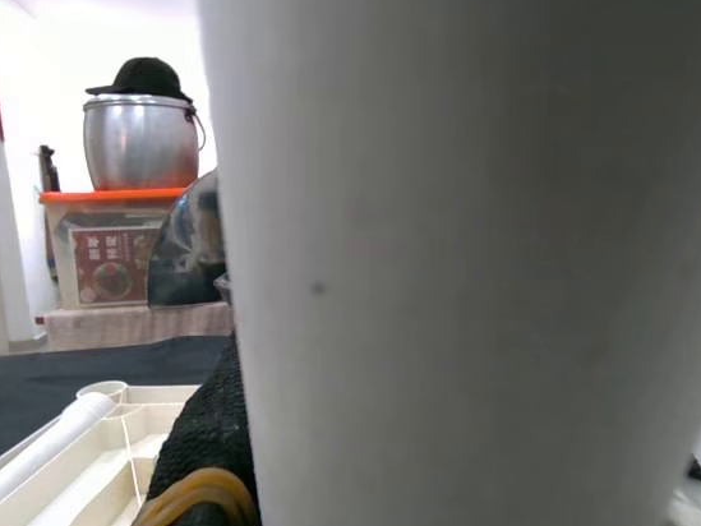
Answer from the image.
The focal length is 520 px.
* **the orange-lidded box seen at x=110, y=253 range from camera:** 1067 mm.
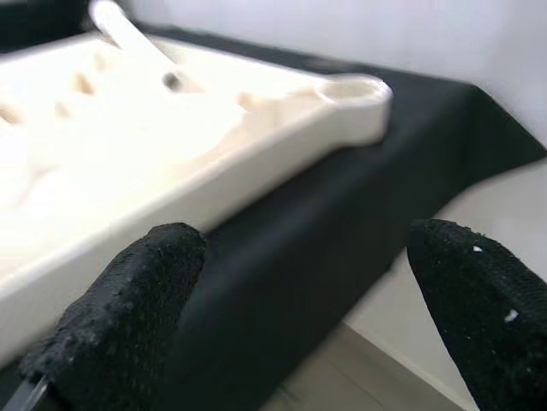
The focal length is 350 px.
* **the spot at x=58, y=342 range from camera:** 53 mm.
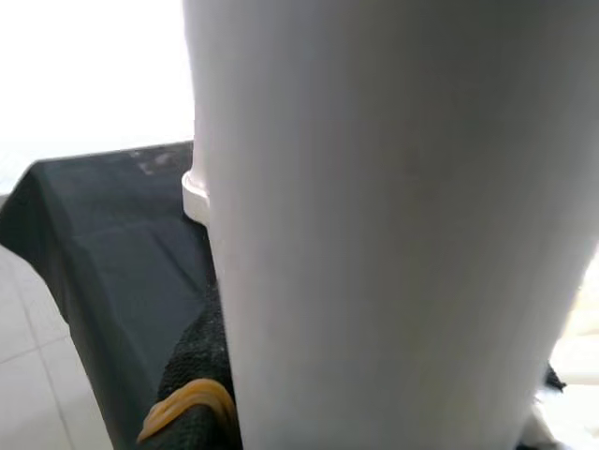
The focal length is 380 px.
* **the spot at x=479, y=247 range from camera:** 46 mm.
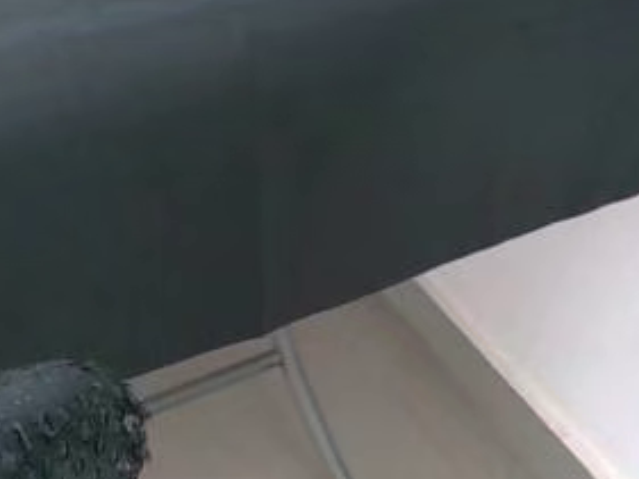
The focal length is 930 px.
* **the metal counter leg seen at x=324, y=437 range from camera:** 972 mm.
